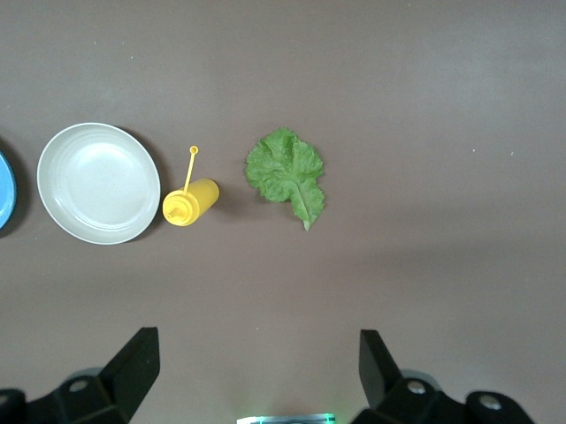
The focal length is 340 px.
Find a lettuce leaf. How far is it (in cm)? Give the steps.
Position in the image: (284, 168)
Opposite edges: (255, 146), (324, 199)
Size in pixels = sqrt((324 - 255)^2 + (199 - 146)^2) = 87 px
True size: about 14.2 cm
Depth = focal length * true size / size in pixels = 340 * 14.2 / 87 = 55.5 cm
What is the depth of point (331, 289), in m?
0.619
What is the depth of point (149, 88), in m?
0.541
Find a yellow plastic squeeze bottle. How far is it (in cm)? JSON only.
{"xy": [186, 203], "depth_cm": 42.8}
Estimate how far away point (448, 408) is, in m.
0.101
